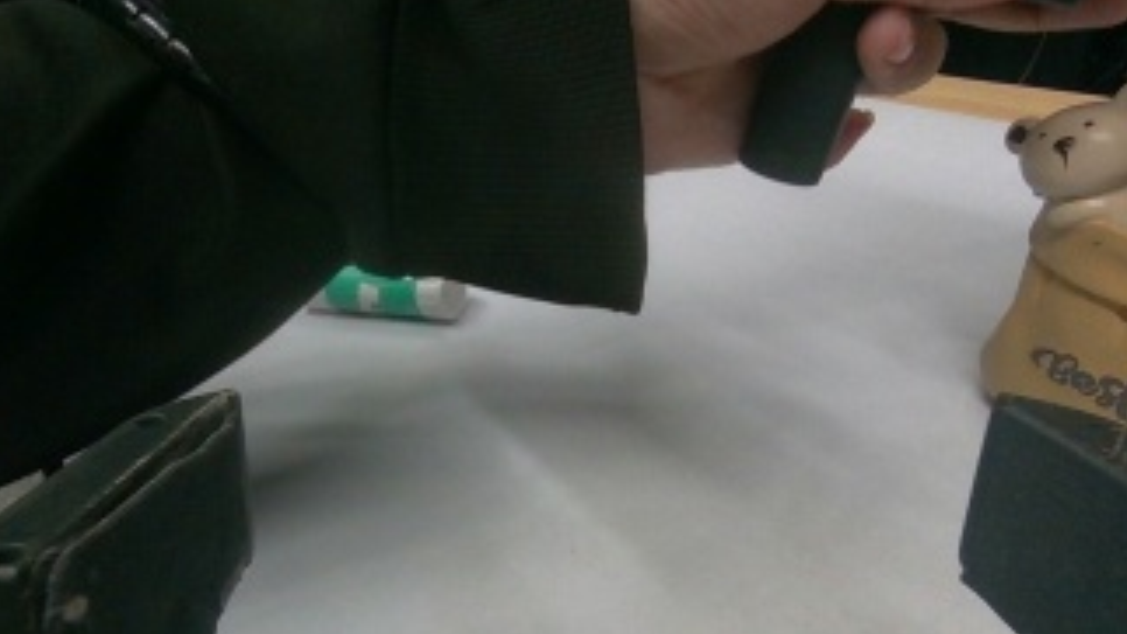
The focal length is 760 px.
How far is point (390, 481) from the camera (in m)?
0.292
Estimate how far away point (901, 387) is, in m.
0.273
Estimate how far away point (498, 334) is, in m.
0.357
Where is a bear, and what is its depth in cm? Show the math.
Position in the image: (1083, 148)
Edges: (1082, 108), (1111, 223)
Apparent size = sqrt((1111 - 1082)^2 + (223 - 108)^2) = 119 px
Real size: about 3.0 cm
Distance from the camera = focal length * real size / apparent size = 760 * 3.0 / 119 = 19.2 cm
